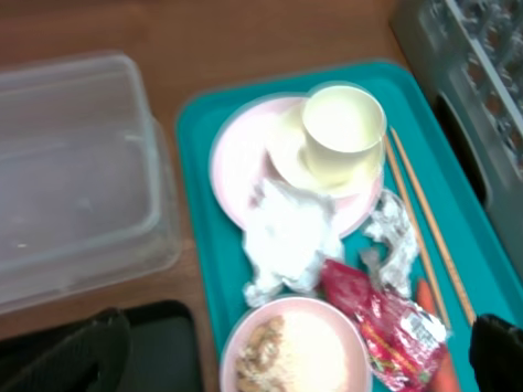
In the camera's view, which way would the cup need to slide to line up with the carrot: left or right?
Answer:
Right.
Using only one horizontal arrow key, which one, left or right, walks a crosshair from the carrot onto the cup?
Answer:
Left.
